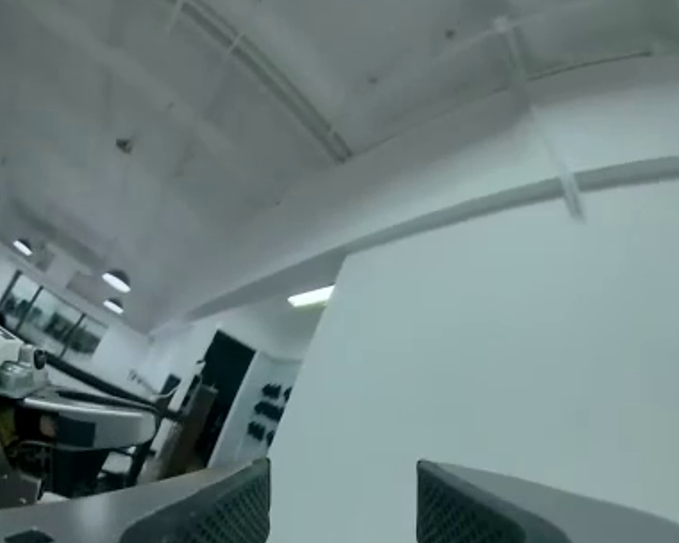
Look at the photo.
the camera and the spot at <452, 400> less than 0.46 metres apart? -> nope
Measure how much further back the spot at <150, 188> is relative to the spot at <256, 174>. [m] -> 0.54 metres
Is the spot at <335, 309> more in the foreground than the spot at <458, 331>? -> nope
the spot at <208, 208> further than 5 metres from cam -> nope
How long would a straight line from the spot at <150, 188> to the spot at <256, 174> be? [m] -> 1.91 metres
How far is the spot at <299, 281> from me, looking through this camera? [m] -> 1.86 metres
